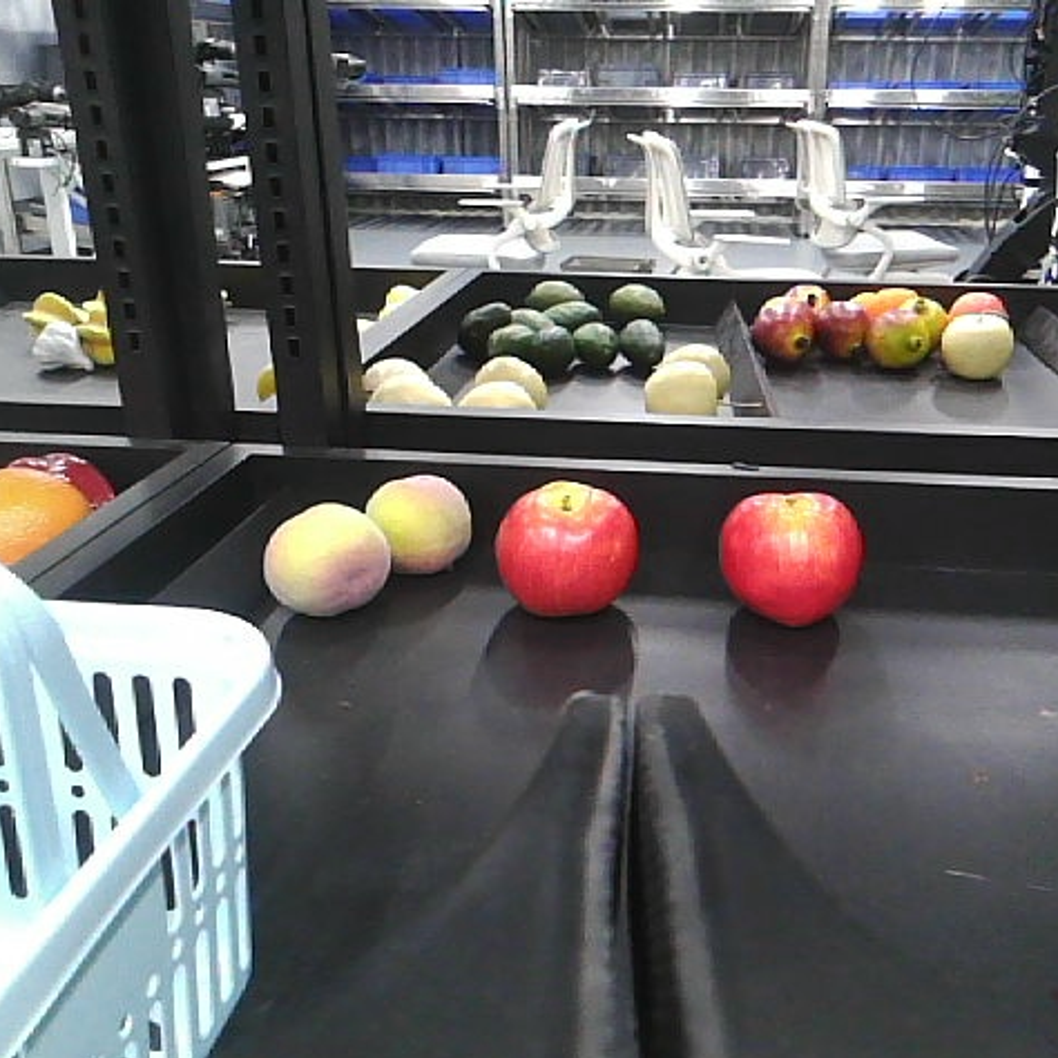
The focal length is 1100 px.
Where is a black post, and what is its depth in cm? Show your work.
Location: (130, 72)
Edges: (91, 227), (210, 208)
Apparent size = sqrt((210 - 91)**2 + (227 - 208)**2) = 121 px
Physical size ~ 9.1 cm
Depth = focal length * physical size / apparent size = 1100 * 9.1 / 121 = 82.7 cm
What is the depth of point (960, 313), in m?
1.446
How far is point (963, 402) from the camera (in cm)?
125.9
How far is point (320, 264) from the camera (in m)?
0.867
